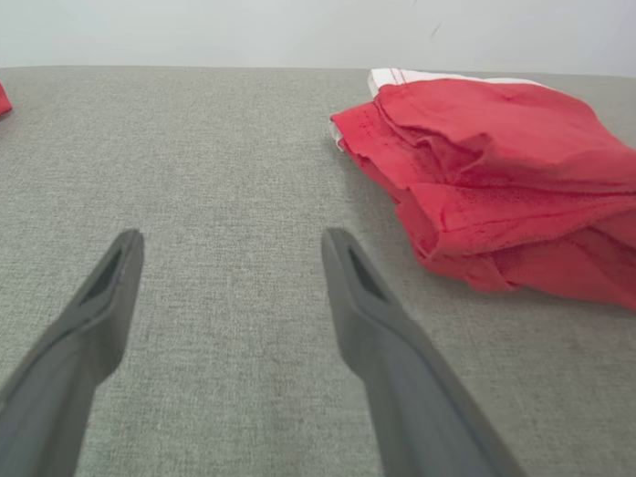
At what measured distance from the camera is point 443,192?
18.8 centimetres

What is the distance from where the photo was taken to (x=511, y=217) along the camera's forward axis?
0.180m

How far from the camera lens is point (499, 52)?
643 mm

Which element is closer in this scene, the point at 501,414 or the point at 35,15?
the point at 501,414

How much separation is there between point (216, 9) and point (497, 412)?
0.549m

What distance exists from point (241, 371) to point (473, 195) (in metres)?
0.114

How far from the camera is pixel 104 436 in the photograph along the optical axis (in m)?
0.153

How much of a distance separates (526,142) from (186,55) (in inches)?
20.20

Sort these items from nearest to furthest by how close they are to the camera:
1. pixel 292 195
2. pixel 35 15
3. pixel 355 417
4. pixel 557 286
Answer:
pixel 355 417, pixel 557 286, pixel 292 195, pixel 35 15

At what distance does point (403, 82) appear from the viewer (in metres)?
0.283

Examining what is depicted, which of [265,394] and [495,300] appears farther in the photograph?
[495,300]

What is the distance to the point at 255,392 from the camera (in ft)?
0.568

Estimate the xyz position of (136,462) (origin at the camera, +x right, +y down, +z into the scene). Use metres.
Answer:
(-0.064, 0.081, 0.150)

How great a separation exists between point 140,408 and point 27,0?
1.922ft

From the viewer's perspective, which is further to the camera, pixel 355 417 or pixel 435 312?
pixel 435 312

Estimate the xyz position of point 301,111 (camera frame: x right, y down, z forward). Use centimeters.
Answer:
(-1.3, -9.6, 33.9)

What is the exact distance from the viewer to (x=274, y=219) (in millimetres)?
239

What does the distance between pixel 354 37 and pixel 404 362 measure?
595 mm

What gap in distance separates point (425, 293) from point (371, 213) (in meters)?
0.055

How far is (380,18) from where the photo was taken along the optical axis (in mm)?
590

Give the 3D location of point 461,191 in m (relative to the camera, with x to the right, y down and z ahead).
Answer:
(0.055, -0.019, 0.187)

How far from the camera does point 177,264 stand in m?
0.209

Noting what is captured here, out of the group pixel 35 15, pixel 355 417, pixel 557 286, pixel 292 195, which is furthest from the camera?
pixel 35 15
